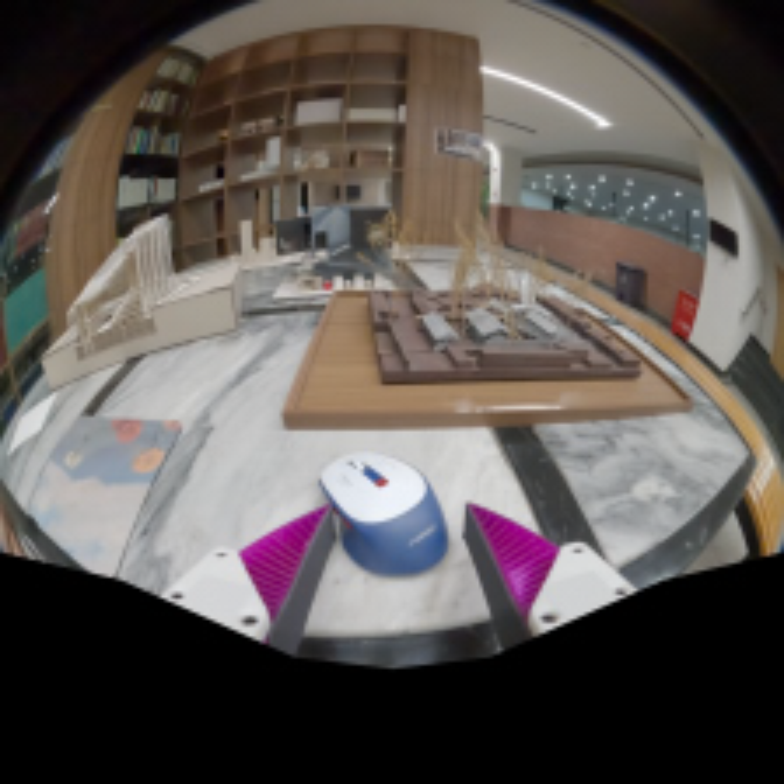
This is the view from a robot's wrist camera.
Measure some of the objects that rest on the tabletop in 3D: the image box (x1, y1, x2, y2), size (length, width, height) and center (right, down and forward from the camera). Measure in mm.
1. blue and white computer mouse: [322, 452, 448, 578]; [88, 60, 41]; [-6, 82, 191] mm

